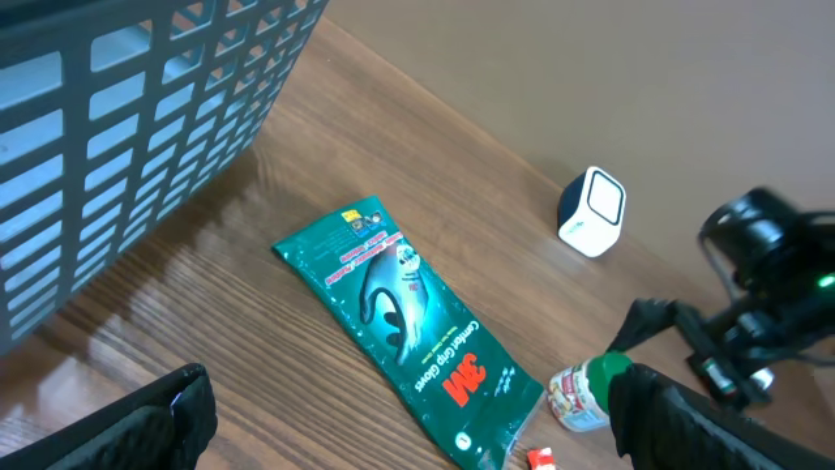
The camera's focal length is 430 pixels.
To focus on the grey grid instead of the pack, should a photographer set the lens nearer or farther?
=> Nearer
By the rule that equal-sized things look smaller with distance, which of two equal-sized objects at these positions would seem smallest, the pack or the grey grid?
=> The pack
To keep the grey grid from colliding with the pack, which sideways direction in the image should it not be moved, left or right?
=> Right
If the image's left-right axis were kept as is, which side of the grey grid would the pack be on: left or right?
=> Right
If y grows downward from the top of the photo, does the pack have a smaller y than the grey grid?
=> No
